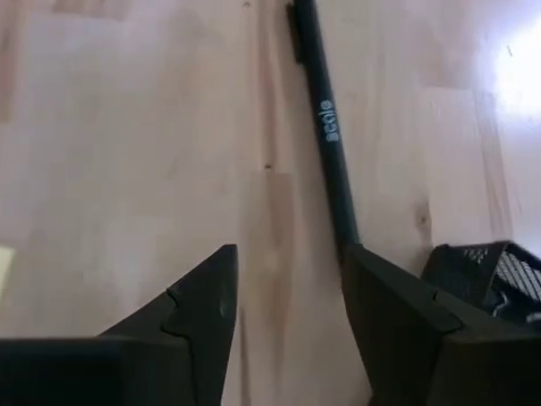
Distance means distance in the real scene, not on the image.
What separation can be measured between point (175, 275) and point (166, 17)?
11.7cm

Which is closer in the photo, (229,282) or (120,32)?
(229,282)

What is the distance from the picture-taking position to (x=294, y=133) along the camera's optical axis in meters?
0.171

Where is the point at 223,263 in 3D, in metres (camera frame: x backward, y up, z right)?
(-0.090, -0.015, -0.012)

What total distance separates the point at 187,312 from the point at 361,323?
4.7 cm

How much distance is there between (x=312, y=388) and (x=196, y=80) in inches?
5.63

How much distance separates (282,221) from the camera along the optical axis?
0.536ft

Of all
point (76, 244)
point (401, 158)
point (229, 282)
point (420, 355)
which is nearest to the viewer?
point (420, 355)

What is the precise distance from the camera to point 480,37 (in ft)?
0.689

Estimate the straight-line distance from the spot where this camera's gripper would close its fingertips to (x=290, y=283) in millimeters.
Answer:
53

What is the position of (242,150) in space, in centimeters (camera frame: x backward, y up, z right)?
(-16.5, 2.4, -1.3)

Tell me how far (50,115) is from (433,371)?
0.523 feet

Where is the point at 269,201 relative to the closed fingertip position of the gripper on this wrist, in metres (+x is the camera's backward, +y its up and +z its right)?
(-0.055, 0.019, -0.009)

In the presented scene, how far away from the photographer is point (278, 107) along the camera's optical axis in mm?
172

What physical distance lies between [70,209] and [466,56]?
21.6 cm

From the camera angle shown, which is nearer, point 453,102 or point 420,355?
point 420,355

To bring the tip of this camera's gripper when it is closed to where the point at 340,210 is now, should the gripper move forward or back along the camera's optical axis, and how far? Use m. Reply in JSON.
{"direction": "forward", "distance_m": 0.051}

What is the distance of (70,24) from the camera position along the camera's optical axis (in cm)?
15.6

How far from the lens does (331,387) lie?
0.507 ft

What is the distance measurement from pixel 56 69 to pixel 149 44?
0.131 feet

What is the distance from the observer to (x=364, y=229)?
17.0 centimetres

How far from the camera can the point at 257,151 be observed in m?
0.167

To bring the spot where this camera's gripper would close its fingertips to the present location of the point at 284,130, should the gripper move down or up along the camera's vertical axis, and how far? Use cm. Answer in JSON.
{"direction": "up", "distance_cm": 5.3}

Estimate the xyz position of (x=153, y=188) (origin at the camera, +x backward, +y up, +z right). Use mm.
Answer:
(-152, 6, -49)

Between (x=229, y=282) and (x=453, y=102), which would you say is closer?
(x=229, y=282)

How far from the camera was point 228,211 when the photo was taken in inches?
6.24

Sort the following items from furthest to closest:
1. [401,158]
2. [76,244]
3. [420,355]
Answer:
[401,158] > [76,244] > [420,355]
